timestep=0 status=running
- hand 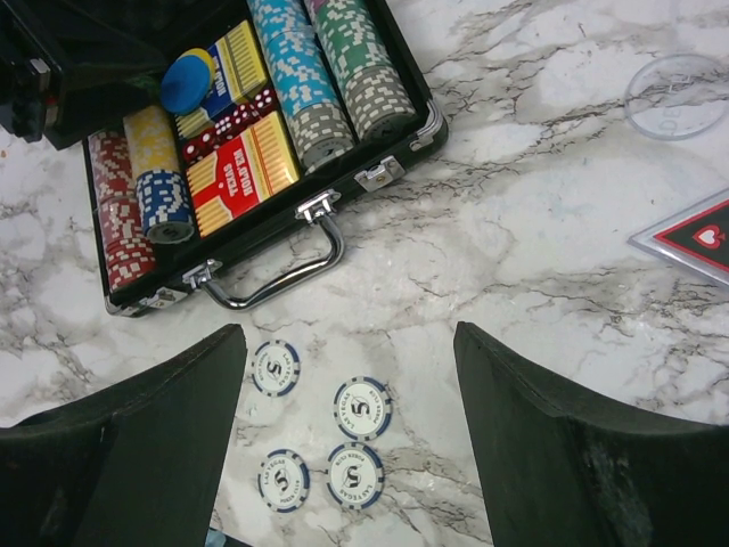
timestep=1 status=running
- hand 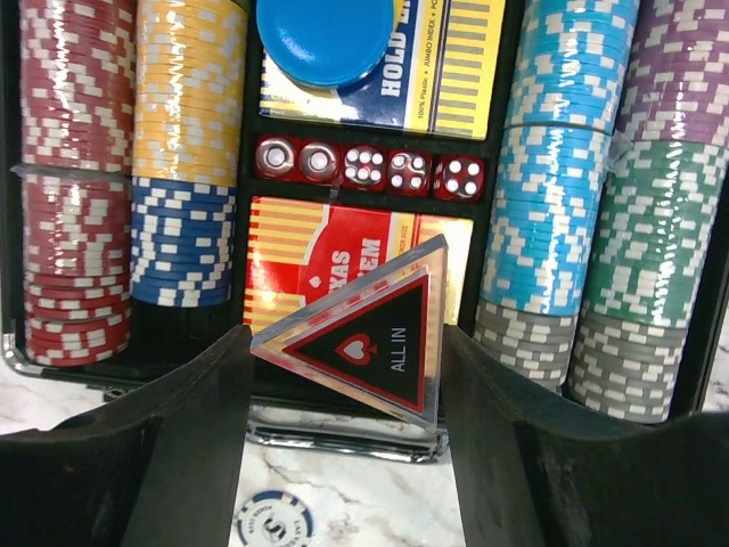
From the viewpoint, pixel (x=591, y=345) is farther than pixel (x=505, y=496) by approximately 10 centimetres.
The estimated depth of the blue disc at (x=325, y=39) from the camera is 16 centimetres.
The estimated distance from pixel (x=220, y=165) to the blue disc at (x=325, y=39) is 6 centimetres.
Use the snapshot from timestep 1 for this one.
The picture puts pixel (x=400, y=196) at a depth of 19 centimetres.
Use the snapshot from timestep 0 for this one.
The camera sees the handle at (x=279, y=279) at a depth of 32 centimetres.
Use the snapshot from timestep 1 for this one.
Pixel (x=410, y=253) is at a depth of 13 centimetres.
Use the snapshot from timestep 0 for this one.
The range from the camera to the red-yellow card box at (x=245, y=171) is 33 centimetres.
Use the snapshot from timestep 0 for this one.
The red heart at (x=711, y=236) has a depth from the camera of 22 centimetres.
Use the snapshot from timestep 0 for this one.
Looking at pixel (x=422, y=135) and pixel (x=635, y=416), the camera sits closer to pixel (x=635, y=416).
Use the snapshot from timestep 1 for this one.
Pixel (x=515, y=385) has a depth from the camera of 9 centimetres.
